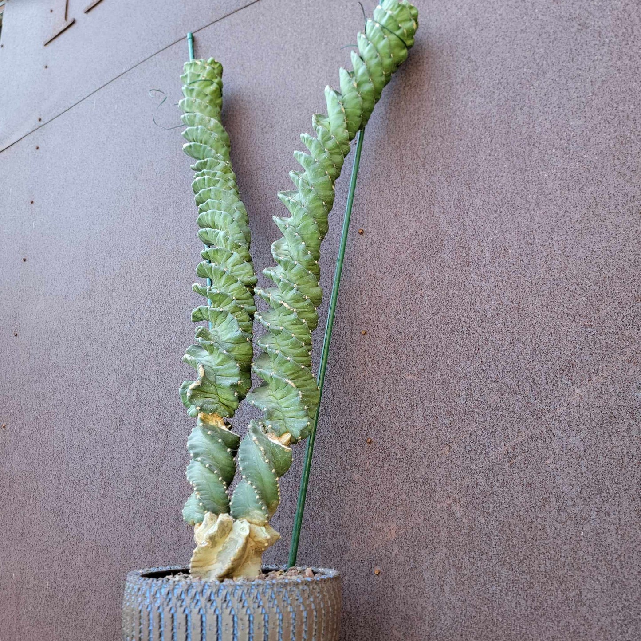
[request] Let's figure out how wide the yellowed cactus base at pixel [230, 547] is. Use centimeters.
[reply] I'd estimate 10.1 centimeters.
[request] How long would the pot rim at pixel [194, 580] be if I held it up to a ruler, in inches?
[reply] It measures roughly 9.5 inches.
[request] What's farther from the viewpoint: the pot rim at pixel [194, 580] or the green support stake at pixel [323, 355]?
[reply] That would be the green support stake.
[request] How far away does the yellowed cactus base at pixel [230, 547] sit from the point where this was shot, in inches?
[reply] Close to 43.8 inches.
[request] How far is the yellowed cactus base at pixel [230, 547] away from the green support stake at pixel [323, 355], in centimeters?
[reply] It's about 33.6 centimeters.
